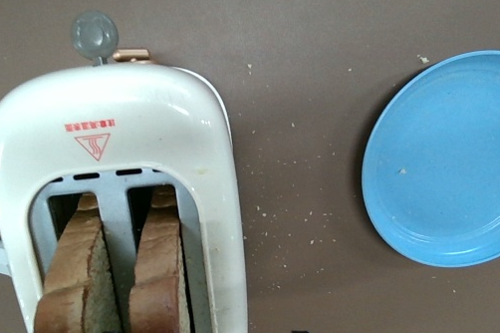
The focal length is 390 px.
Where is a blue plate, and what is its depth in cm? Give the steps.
Location: (453, 166)
Endpoints: (453, 57), (453, 266)
Span in the image = 266 − 57 = 209 px
Physical span ≈ 19.6 cm
Distance from the camera = focal length × physical span ÷ span in the image = 390 × 19.6 ÷ 209 = 36.6 cm
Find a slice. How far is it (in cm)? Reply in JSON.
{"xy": [78, 305], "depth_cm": 15.6}
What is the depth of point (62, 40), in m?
0.32
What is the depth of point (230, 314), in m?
0.22
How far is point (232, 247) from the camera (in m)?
0.21
